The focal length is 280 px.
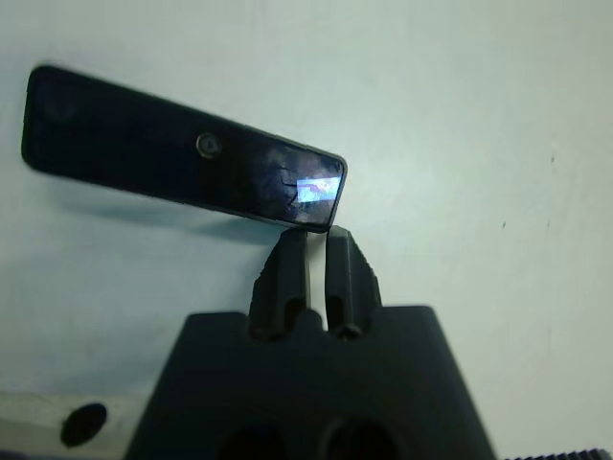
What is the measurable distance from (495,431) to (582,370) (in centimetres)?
7.7

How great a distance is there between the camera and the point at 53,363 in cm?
10.5

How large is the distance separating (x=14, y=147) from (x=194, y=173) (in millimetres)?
59

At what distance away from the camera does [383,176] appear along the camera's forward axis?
0.384ft

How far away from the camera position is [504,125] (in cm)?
12.4

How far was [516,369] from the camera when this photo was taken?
174 mm

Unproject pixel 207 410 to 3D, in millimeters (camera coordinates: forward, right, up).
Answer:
(46, -18, -27)

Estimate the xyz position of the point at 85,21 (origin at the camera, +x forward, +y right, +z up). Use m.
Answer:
(0.080, -0.068, 0.066)

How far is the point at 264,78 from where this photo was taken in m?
0.096

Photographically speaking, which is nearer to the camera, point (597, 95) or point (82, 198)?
point (82, 198)

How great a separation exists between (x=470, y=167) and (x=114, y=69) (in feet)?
0.451

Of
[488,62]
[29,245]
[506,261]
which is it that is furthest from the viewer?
[506,261]

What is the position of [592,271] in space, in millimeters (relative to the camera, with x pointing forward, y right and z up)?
(167, 165, -15)

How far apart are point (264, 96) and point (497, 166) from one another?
0.106 metres

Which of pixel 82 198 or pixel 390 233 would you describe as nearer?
pixel 82 198

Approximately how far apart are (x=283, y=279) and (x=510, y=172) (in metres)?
0.120

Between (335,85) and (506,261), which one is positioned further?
(506,261)

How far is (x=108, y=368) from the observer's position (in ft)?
0.363

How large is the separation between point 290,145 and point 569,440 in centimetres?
31.1

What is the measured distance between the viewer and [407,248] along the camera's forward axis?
130mm

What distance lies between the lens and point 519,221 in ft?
0.465

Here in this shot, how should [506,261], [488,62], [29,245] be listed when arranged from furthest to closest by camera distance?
1. [506,261]
2. [488,62]
3. [29,245]

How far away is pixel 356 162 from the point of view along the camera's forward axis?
0.112m
